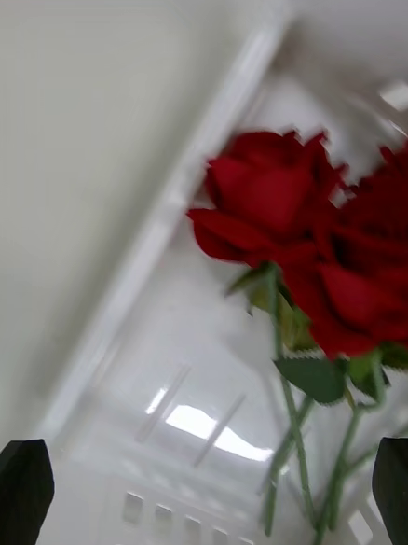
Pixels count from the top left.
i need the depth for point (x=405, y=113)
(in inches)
approximately 8.5 in
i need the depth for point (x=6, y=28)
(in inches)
approximately 8.3 in
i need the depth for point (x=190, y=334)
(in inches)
approximately 10.3 in
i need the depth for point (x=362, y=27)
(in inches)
approximately 6.9 in
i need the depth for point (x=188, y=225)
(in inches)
approximately 9.6 in
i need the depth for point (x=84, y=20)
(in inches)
approximately 8.4 in
